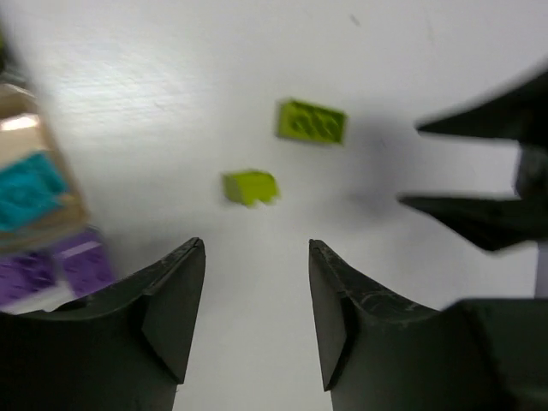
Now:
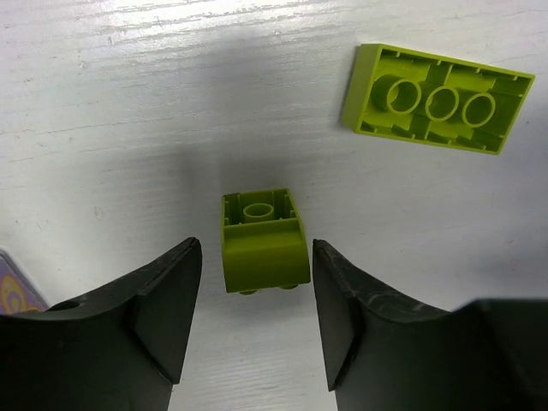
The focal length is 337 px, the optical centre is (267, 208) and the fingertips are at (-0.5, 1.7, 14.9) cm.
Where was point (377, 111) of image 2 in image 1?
[293, 130]
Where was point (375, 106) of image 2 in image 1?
[293, 128]
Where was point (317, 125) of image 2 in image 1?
[265, 138]
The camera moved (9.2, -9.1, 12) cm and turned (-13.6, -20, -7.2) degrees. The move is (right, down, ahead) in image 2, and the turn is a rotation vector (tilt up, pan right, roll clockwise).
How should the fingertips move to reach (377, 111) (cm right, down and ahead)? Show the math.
Same point in image 1: (293, 130)
Lens distortion: small
Without the rotation = (293, 130) rotated by (13.6, 20, 7.2) degrees = (447, 38)
Shift in y = 38 - 111 = -73 px
Pixels from centre = 38 - 208 = -170 px
Depth = (focal length * move down - pixels from centre * move ahead) / shift = (337 * (-9.1) - (-170) * 12) / (-73) = (-3066.7 - (-2040)) / (-73) = -1026.7 / (-73) = 14.1 cm
Right of the camera = (x - centre x) * depth / focal length = (377 - 267) * 14.1 / 337 = 4.6 cm
Down from the camera = (y - centre y) * depth / focal length = (111 - 208) * 14.1 / 337 = -4.1 cm
Offset = (right, down, depth) - fingertips = (4.6, -4.1, 14.1) - (-0.5, 1.7, 14.9) = (5.1, -5.8, -0.8) cm
Between the fingers? no
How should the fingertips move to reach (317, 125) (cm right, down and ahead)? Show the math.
Same point in image 1: (265, 138)
Lens distortion: small
Without the rotation = (265, 138) rotated by (13.6, 20, 7.2) degrees = (409, 48)
Shift in x = 409 - 317 = 92 px
Pixels from centre = 409 - 267 = 142 px
Depth = (focal length * move right - pixels from centre * move ahead) / shift = (337 * 9.2 - 142 * 12) / 92 = (3100.4 - 1704) / 92 = 1396.4 / 92 = 15.2 cm
Right of the camera = (x - centre x) * depth / focal length = (317 - 267) * 15.2 / 337 = 2.3 cm
Down from the camera = (y - centre y) * depth / focal length = (125 - 208) * 15.2 / 337 = -3.7 cm
Offset = (right, down, depth) - fingertips = (2.3, -3.7, 15.2) - (-0.5, 1.7, 14.9) = (2.8, -5.4, 0.3) cm
Between the fingers? no
